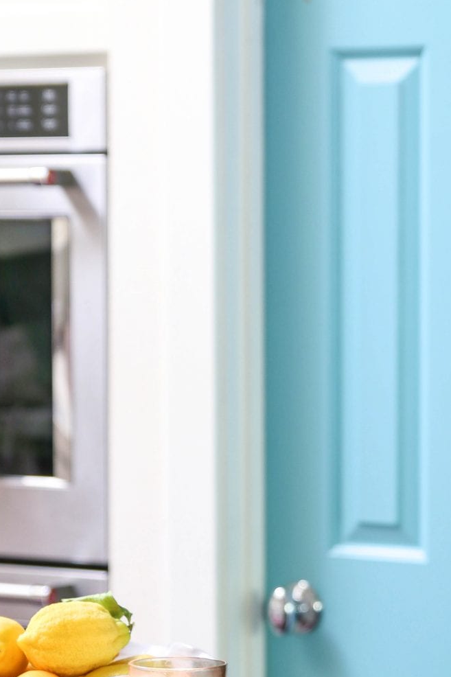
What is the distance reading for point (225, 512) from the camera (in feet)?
6.75

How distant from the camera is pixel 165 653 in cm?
115

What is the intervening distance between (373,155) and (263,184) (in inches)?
6.7

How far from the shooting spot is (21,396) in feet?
7.09

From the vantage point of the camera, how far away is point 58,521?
7.05ft

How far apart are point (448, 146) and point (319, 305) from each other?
0.29m

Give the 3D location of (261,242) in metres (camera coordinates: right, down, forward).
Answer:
(0.05, -0.14, 2.10)

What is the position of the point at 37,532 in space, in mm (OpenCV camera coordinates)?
(-283, 292, 2162)

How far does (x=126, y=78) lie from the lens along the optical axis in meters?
2.08

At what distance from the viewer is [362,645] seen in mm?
2075

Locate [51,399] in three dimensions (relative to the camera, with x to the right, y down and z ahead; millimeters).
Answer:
(-261, 91, 2151)

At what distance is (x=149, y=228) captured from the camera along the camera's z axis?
2.07 metres

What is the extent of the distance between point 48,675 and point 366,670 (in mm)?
1066

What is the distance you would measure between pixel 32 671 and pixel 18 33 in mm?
1274

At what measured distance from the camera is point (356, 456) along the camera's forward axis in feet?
6.78

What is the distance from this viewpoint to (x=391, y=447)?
2046 millimetres

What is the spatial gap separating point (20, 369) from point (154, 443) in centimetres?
24

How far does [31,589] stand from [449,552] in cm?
61
